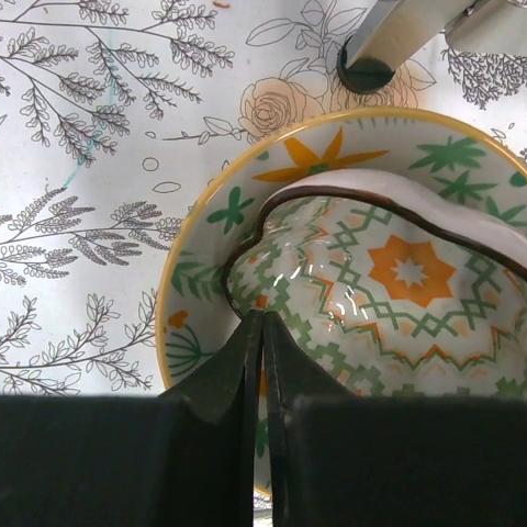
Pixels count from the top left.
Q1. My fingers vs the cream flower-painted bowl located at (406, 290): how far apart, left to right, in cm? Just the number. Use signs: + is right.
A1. +5

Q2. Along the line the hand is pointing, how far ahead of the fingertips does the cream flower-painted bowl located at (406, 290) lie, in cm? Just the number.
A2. 1

